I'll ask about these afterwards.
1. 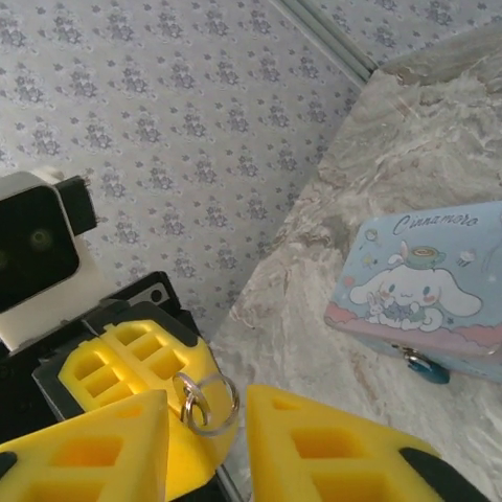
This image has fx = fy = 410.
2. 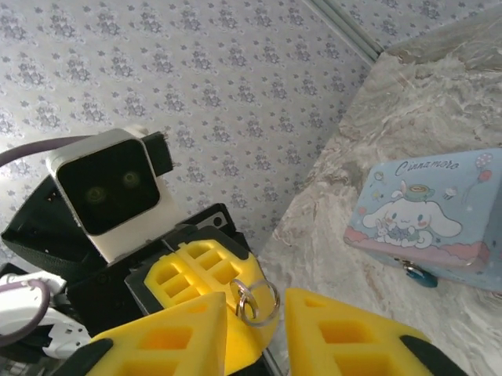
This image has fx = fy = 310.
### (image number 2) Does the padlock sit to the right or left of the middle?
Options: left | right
right

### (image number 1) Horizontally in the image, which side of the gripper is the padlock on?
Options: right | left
right

